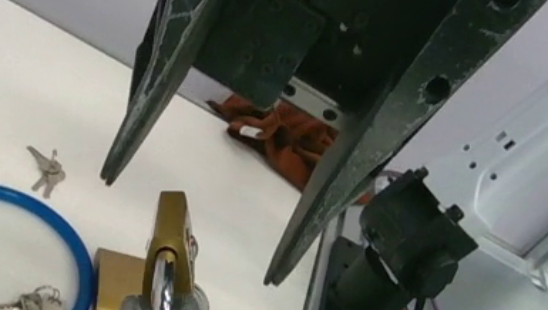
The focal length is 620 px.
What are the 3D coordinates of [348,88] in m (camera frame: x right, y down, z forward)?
(0.028, -0.025, 0.256)

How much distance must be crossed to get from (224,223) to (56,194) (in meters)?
0.175

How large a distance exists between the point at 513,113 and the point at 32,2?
653mm

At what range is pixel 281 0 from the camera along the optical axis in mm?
236

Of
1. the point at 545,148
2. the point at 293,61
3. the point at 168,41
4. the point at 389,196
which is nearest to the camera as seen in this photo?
the point at 168,41

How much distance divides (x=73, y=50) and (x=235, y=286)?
1.236 ft

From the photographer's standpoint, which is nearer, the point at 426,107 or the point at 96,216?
the point at 426,107

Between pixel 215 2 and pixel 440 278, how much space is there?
0.384 m

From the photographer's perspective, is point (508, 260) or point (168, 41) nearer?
point (168, 41)

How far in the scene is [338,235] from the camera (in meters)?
0.693

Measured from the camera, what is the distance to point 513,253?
0.881 meters

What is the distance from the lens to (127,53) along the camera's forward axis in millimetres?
871

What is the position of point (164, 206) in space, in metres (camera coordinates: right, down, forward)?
(-0.030, 0.014, 0.166)

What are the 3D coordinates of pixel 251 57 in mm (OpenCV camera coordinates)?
(-10, -38, 252)

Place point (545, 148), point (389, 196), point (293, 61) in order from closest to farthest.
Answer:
point (293, 61), point (545, 148), point (389, 196)

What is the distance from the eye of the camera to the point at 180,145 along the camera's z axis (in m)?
0.695

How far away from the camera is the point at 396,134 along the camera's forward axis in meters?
0.211

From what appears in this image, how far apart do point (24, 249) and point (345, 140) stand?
1.089ft

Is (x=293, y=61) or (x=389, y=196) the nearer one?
(x=293, y=61)

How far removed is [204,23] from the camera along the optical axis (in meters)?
0.217

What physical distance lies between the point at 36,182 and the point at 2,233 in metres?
0.076

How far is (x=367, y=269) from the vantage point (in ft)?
1.884

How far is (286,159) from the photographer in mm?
758
